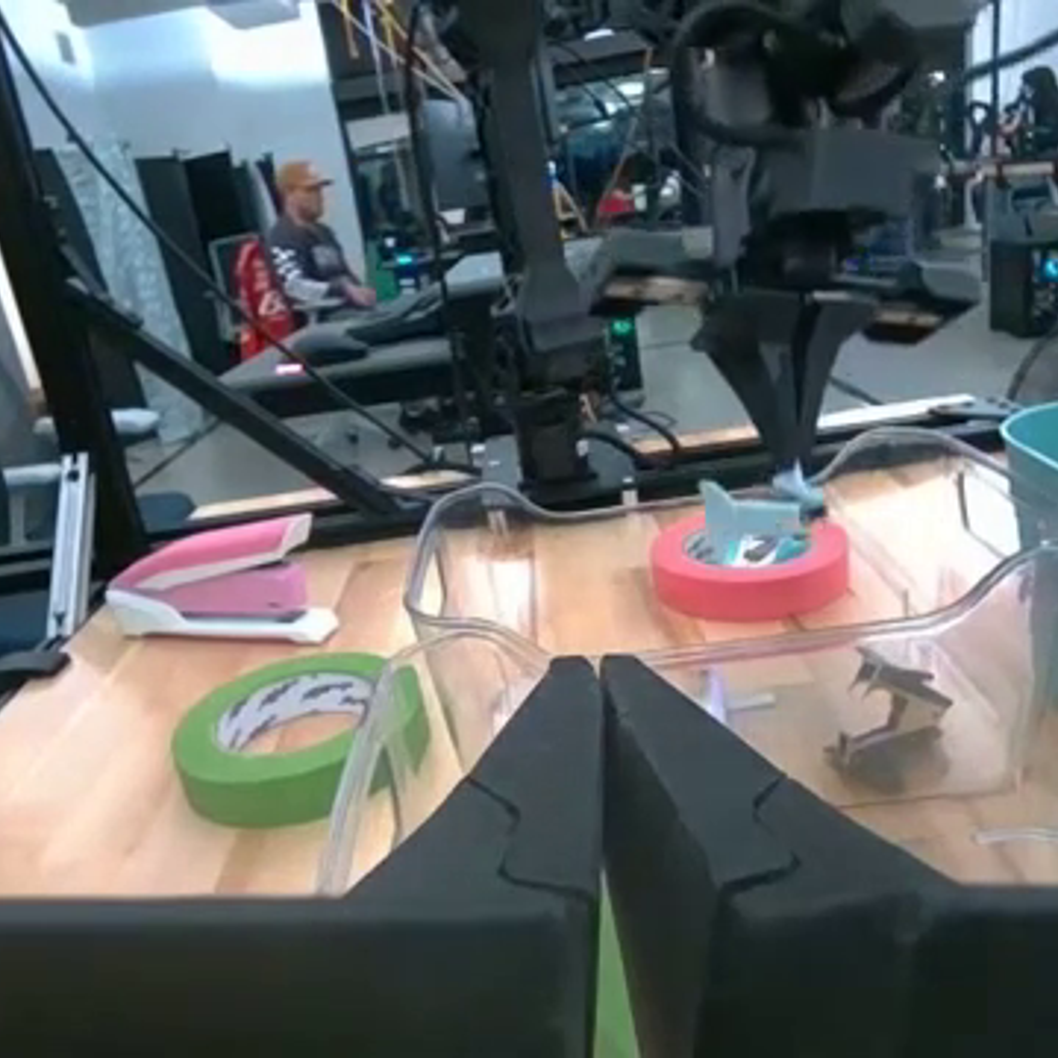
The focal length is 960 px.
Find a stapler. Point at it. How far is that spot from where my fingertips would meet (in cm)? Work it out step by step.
Where the fingertips would meet: pixel (605, 698), depth ~ 10.9 cm
Stapler: pixel (218, 586), depth ~ 61.8 cm
Forward = object depth - fingertip depth = 61.8 - 10.9 = 50.9 cm
Right of the fingertips ~ -20.0 cm
Down from the fingertips ~ 1.4 cm
Total distance = sqrt(forward**2 + right**2 + down**2) = sqrt(50.9**2 + (-20.0)**2 + 1.4**2) = 54.7 cm
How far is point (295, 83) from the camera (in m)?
4.763
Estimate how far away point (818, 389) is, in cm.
43.8
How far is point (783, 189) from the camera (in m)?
0.396
